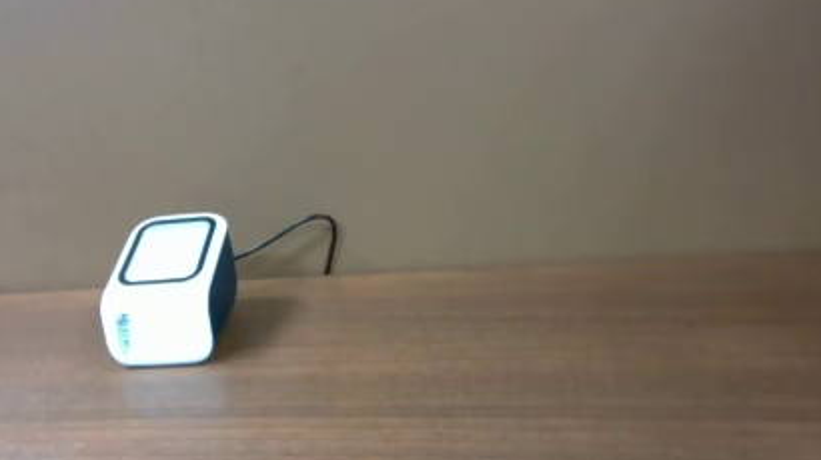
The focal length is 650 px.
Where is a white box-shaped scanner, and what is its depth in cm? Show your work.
Position in the image: (171, 285)
Edges: (105, 290), (235, 290)
Size in pixels = 235 − 105 = 130 px
Actual size ≈ 10.4 cm
Distance = focal length × actual size ÷ size in pixels = 650 × 10.4 ÷ 130 = 52.0 cm
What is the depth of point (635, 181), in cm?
57.2
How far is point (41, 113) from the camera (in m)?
0.610
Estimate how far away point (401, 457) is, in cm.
38.7
